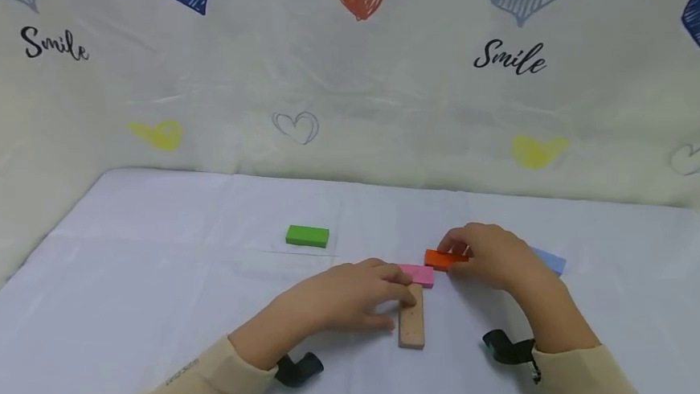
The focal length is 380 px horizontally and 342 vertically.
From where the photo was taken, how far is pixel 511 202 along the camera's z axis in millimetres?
635

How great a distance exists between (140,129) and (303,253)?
0.339 m

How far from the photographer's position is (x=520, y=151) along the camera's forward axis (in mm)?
559

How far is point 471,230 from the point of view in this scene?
0.487 m

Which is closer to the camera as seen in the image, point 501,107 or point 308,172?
point 501,107

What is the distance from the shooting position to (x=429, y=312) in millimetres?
484

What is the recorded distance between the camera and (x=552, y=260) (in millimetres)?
518

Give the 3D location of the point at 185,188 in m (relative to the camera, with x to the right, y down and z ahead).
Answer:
(-0.281, -0.016, 0.646)

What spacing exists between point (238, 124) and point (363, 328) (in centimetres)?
42.3

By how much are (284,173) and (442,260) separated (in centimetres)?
34.2

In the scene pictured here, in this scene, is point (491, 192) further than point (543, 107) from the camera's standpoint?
Yes

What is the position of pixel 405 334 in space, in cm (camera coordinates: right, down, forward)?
(6.6, 18.3, 45.4)

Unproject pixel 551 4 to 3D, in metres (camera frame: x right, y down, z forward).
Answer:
(0.228, -0.242, 0.424)

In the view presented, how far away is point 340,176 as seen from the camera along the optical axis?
69.3cm

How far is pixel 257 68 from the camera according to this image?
1.797ft

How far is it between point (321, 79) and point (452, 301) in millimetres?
387

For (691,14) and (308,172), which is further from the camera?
(308,172)

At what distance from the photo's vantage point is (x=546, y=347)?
373mm

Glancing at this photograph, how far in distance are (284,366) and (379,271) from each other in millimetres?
149

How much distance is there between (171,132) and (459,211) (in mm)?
487

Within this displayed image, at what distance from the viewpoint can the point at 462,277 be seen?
0.503 metres
